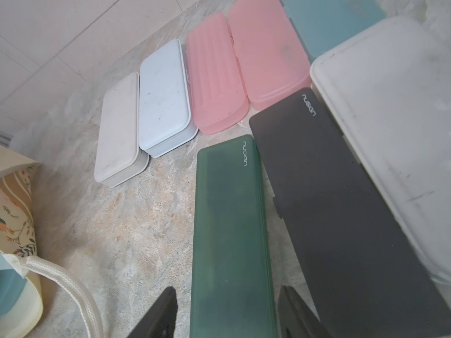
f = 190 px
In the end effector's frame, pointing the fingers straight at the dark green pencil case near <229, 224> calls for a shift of 0.001 metres left and 0.024 metres down.
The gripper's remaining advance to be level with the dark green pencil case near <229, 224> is 0.079 metres.
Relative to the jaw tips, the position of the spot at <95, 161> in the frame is higher.
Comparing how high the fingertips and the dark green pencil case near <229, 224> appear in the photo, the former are lower.
